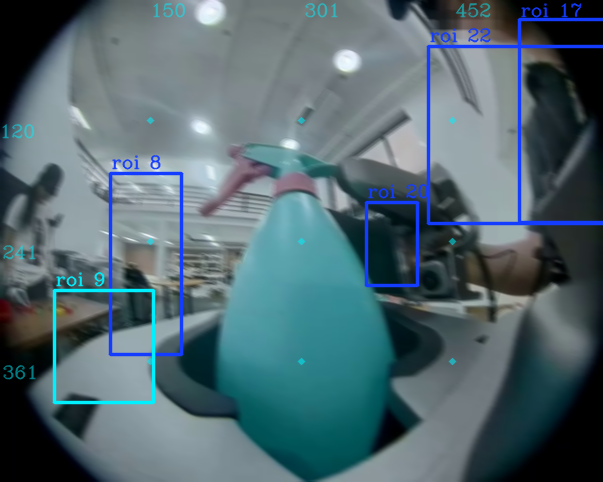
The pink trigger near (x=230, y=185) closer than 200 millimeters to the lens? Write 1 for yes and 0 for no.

1

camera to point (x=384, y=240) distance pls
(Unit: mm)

Point (x=384, y=240) sits 93 millimeters from the camera.

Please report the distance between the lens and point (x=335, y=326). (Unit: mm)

The z-distance from the camera to point (x=335, y=326) is 43 millimeters.

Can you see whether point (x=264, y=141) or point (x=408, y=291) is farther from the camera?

Between point (x=264, y=141) and point (x=408, y=291), the greater distance from the camera belongs to point (x=264, y=141).

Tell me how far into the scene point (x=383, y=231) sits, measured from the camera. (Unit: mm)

From where the picture was taken, point (x=383, y=231) is about 94 millimeters away.

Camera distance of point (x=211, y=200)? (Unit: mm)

From the viewpoint of this photo, point (x=211, y=200) is 117 millimeters away.

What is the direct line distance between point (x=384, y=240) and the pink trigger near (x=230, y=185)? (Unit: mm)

The real-world distance between point (x=384, y=240) and the pink trigger near (x=230, y=185) is approximately 140 millimeters.

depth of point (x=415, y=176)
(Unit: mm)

Point (x=415, y=176) appears at a camera distance of 66 millimeters.

